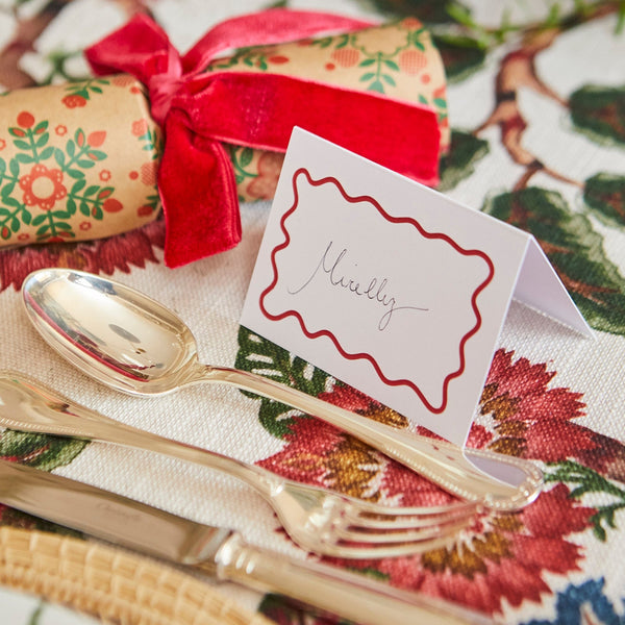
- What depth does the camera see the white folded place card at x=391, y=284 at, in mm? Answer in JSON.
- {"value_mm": 329}
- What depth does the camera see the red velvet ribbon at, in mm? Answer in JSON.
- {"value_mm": 373}
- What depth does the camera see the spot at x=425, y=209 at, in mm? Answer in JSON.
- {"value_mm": 320}
